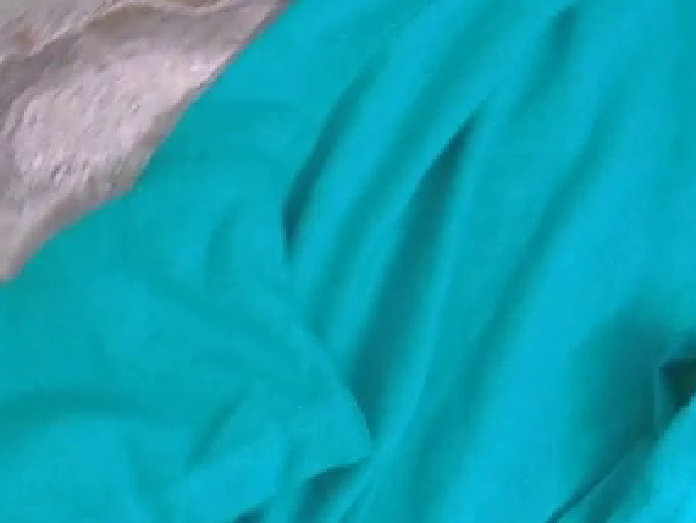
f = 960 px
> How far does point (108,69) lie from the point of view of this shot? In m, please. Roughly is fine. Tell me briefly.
The camera is separated from point (108,69) by 0.26 m.
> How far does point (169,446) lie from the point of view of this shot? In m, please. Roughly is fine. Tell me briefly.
The camera is separated from point (169,446) by 0.23 m.
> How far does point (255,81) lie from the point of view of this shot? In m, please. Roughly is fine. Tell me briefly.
The camera is separated from point (255,81) by 0.25 m.
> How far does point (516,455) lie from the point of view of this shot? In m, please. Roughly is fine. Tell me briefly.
The camera is separated from point (516,455) by 0.24 m.
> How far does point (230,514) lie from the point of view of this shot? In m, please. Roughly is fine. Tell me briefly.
The camera is separated from point (230,514) by 0.23 m.
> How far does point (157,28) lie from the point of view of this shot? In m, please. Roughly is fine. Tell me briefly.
The camera is separated from point (157,28) by 0.26 m.
